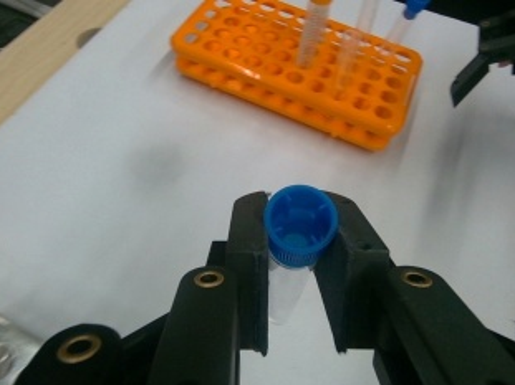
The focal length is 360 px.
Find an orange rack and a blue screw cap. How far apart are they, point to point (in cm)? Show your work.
Orange rack: at (235, 42), depth ≈ 36.7 cm
Blue screw cap: at (300, 217), depth ≈ 9.6 cm
Offset across the image ≈ 16.9 cm
Depth offset = 36.7 − 9.6 = 27.1 cm
Distance = √(offset across the image² + depth offset²) = √(16.9² + 27.1²) = 31.9 cm
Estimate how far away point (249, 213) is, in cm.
9.4
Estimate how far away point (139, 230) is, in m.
0.306
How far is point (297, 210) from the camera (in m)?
0.095
